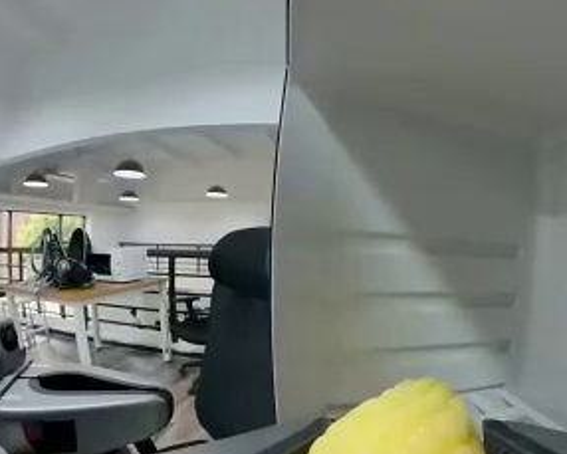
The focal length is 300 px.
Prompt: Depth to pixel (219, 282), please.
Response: Roughly 95.2 cm from the viewpoint.

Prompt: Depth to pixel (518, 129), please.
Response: Roughly 17.4 cm from the viewpoint.

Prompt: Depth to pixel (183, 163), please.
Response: Roughly 501.5 cm from the viewpoint.

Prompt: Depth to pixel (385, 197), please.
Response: Roughly 19.4 cm from the viewpoint.

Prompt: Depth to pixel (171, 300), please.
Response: Roughly 298.2 cm from the viewpoint.

